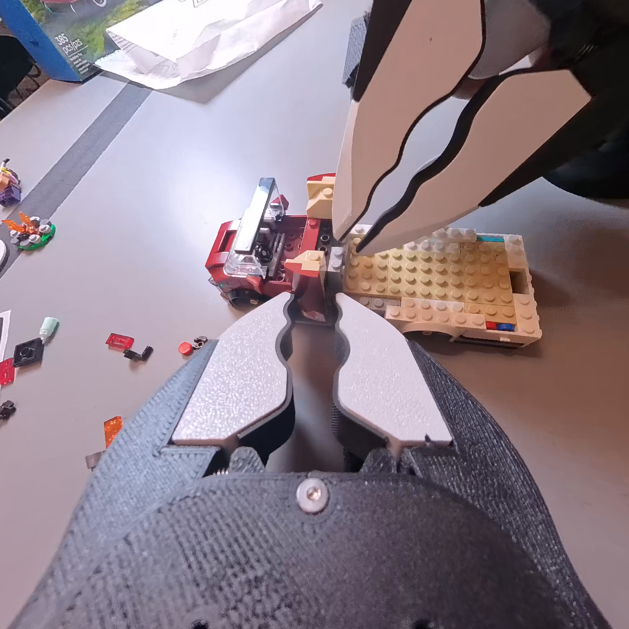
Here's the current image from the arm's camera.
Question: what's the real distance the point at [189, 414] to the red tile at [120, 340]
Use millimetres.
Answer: 143 millimetres

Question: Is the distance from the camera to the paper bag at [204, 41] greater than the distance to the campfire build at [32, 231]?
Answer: yes

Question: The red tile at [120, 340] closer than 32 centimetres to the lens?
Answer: yes

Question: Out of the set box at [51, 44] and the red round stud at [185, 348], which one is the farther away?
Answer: the set box

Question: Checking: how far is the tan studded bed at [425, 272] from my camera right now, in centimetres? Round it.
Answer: 15 centimetres

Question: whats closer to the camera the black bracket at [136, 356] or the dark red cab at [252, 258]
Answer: the dark red cab

